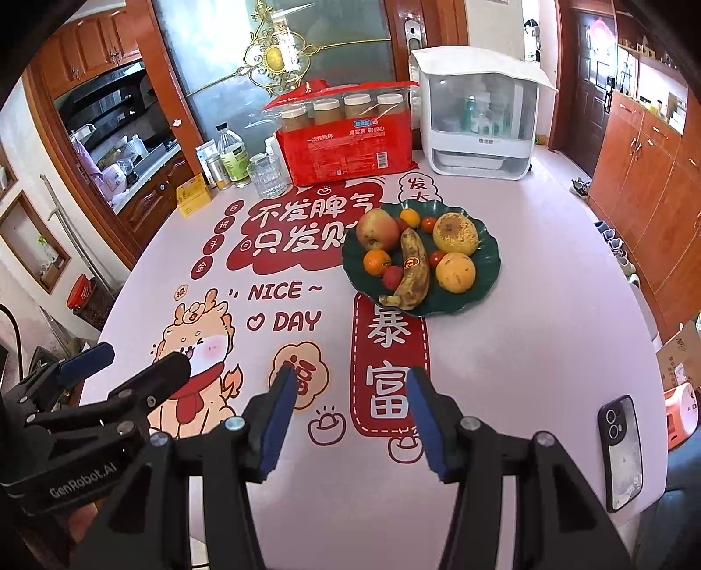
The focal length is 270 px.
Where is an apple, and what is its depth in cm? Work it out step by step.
Pixel: (376, 230)
Endpoints: (356, 228), (398, 231)
Apparent size = sqrt((398 - 356)**2 + (231 - 228)**2) = 42 px
True size ~ 6.1 cm
Distance = focal length * true size / apparent size = 270 * 6.1 / 42 = 39.2 cm
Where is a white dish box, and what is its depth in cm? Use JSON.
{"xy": [480, 95], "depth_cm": 37.1}
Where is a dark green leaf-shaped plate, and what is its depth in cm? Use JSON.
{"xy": [439, 301], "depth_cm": 33.1}
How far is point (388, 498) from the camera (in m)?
0.226
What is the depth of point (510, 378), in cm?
27.6
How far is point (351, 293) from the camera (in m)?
0.387
